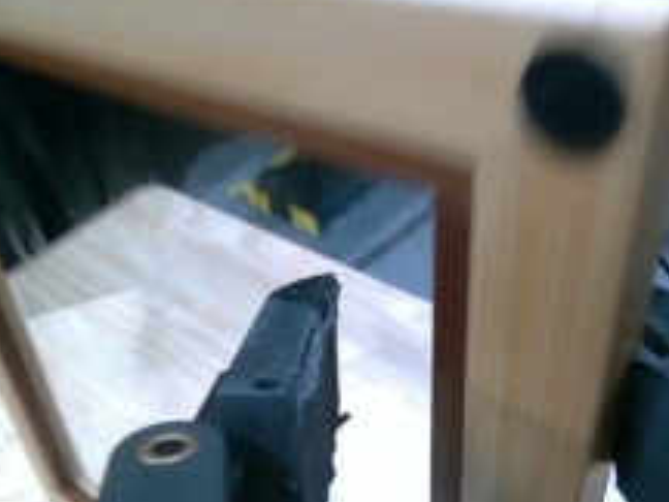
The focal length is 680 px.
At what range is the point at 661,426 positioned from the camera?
0.074 m

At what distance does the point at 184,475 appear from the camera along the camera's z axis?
64mm

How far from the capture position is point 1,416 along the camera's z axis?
45.0 cm

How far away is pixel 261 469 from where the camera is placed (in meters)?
0.073

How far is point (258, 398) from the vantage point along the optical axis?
0.071 m

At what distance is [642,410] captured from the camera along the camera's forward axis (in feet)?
0.256

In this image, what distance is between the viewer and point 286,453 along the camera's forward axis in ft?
0.237

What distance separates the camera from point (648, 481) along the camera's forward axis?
0.077 meters
